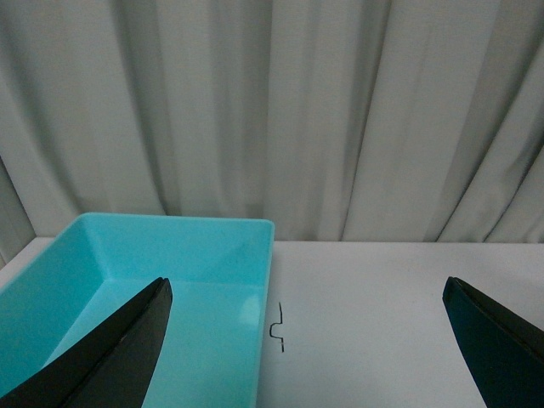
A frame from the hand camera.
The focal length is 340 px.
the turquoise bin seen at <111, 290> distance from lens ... 0.45 meters
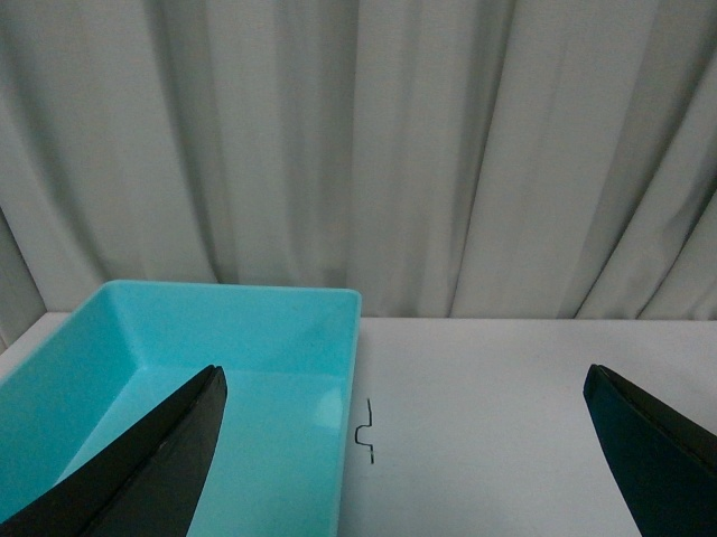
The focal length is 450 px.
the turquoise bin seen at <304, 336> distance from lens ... 0.43 meters
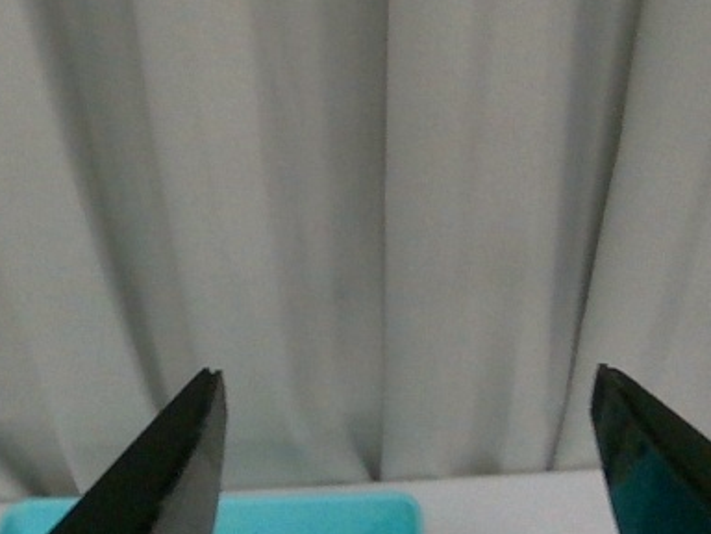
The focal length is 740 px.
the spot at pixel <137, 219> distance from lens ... 0.43 meters
